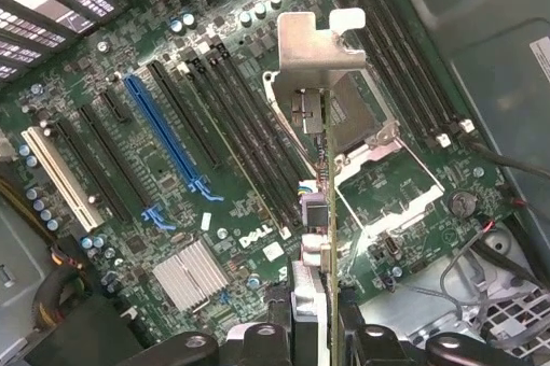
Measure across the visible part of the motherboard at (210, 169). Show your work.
True size ≈ 30.4 cm
Endpoints: (84, 249), (425, 35)
Size in pixels = √((425 - 84)² + (249 - 35)²) = 403 px
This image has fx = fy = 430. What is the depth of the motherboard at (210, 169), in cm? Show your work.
Distance from the camera = focal length × true size / size in pixels = 430 × 30.4 / 403 = 32.4 cm
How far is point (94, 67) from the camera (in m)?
0.31
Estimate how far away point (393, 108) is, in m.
0.32
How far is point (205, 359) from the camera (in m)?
0.10
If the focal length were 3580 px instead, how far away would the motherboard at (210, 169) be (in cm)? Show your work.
Distance from the camera = focal length × true size / size in pixels = 3580 × 30.4 / 403 = 270.1 cm
